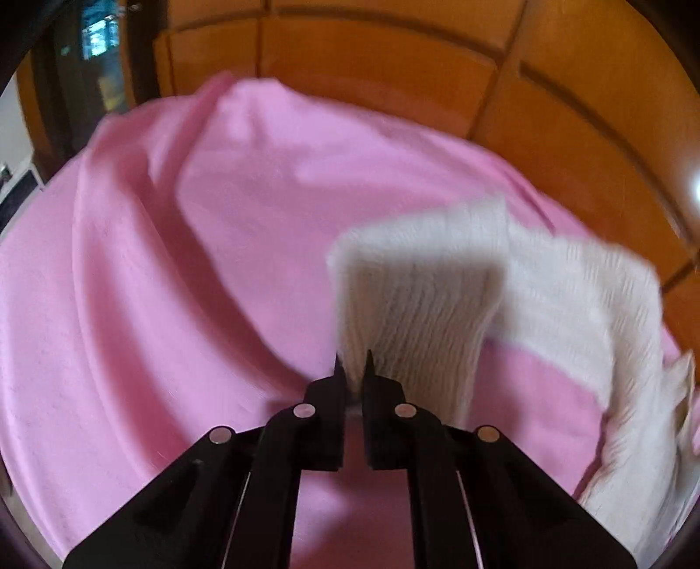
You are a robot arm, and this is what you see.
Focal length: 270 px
Query: how far apart the spot at pixel (427, 184) and the pink sheet seen at (153, 285)
Reply in plain English.
Result: 19.8 cm or so.
Query: Checking: how far is the spot at pixel (269, 198) from the spot at pixel (479, 436)? Reply in plain English.
Result: About 18.0 cm apart.
Query: What's the distance to the pink sheet seen at (153, 285) from the camera position? Reply in plain English.
Result: About 11.7 cm from the camera.
